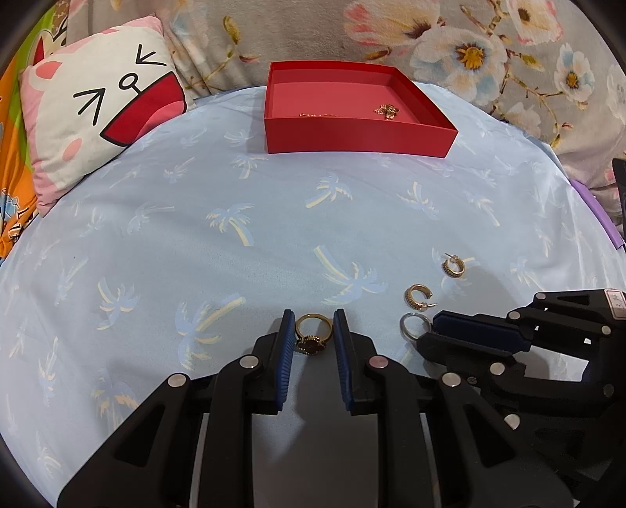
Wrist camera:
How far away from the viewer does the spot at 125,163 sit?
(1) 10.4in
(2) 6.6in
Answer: (1)
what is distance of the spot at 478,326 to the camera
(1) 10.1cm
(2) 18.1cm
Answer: (1)
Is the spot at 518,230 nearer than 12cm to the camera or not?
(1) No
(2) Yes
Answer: (1)
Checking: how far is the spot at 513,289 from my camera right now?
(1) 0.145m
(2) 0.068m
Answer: (1)
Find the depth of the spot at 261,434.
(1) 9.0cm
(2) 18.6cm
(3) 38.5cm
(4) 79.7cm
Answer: (1)
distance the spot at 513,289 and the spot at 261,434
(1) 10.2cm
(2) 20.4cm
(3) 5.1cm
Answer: (2)
